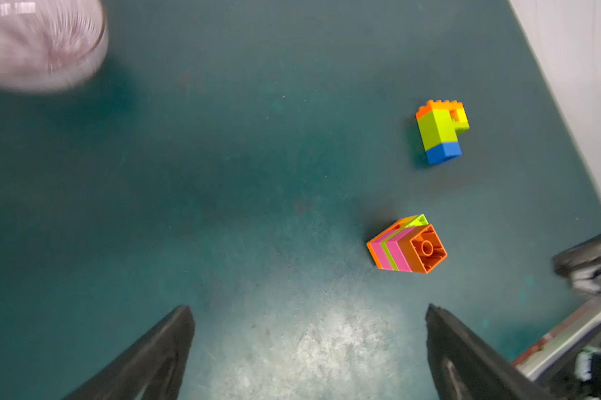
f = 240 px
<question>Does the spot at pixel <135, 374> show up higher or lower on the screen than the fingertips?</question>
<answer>lower</answer>
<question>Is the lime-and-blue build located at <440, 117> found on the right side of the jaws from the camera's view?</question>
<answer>yes</answer>
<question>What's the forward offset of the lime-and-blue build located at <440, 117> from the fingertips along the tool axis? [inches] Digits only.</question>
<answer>11.0</answer>
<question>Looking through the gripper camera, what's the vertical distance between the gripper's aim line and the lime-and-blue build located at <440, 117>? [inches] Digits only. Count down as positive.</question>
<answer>-0.7</answer>
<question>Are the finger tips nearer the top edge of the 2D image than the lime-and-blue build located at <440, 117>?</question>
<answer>no</answer>
